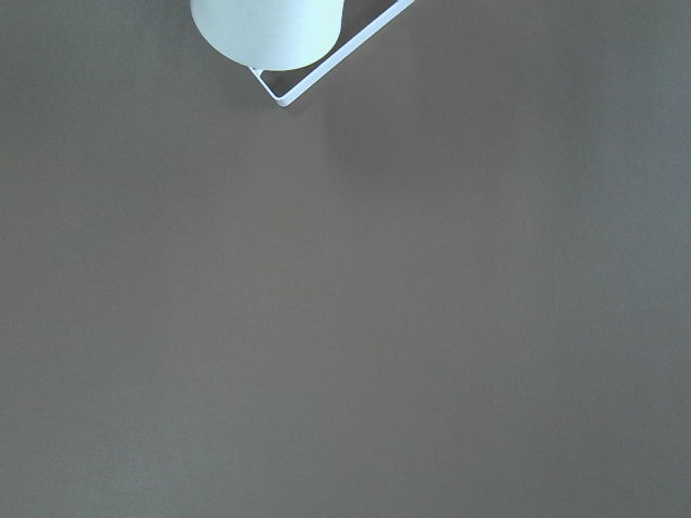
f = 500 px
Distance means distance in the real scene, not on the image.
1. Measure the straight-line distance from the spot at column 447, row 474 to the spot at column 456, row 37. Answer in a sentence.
It's about 10.7 in.
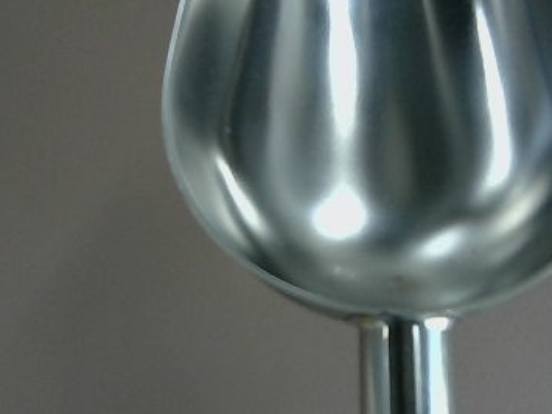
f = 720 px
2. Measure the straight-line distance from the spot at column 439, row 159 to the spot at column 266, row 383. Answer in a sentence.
It's about 7.8 in.
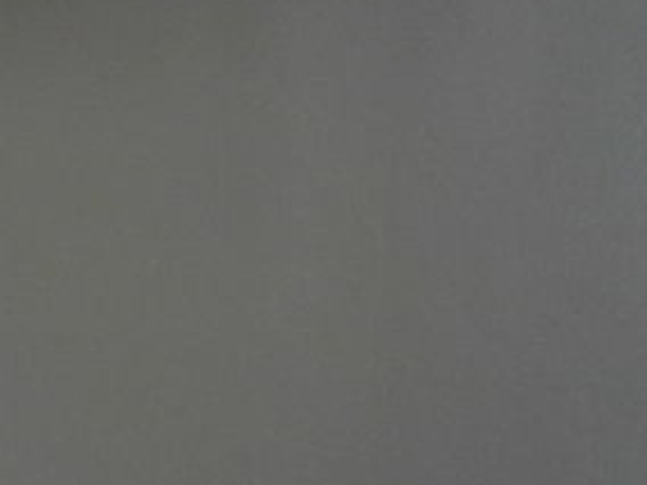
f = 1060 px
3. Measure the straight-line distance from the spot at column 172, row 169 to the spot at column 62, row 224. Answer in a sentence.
It's about 1.4 in.
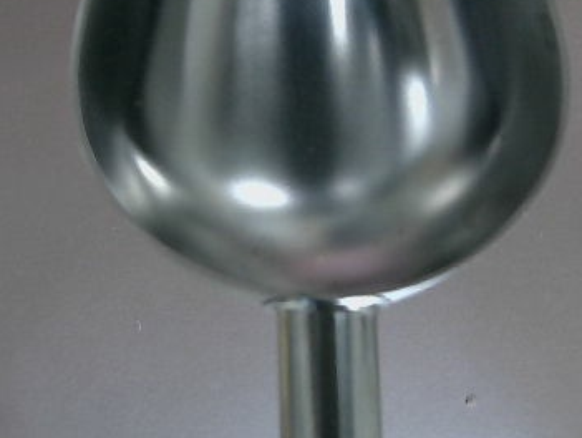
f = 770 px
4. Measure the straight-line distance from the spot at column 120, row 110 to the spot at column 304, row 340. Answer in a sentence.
It's about 1.8 in.
